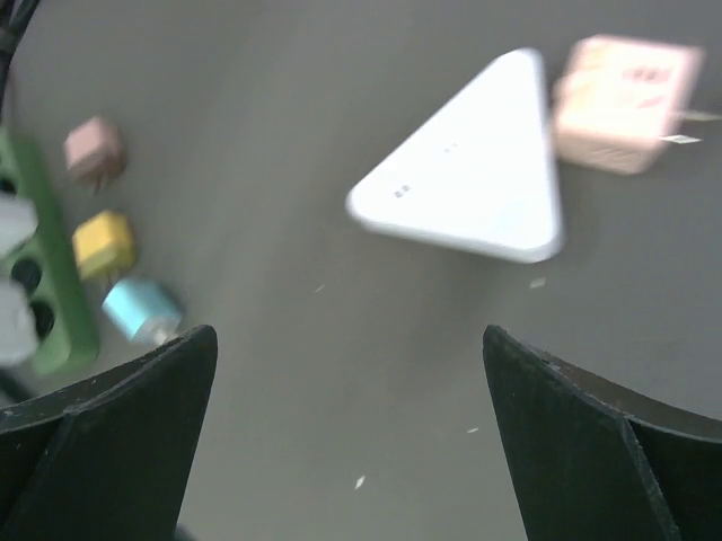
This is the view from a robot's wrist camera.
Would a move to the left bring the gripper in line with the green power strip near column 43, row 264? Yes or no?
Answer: Yes
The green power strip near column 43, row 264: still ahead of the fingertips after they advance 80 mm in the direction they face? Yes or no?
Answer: Yes
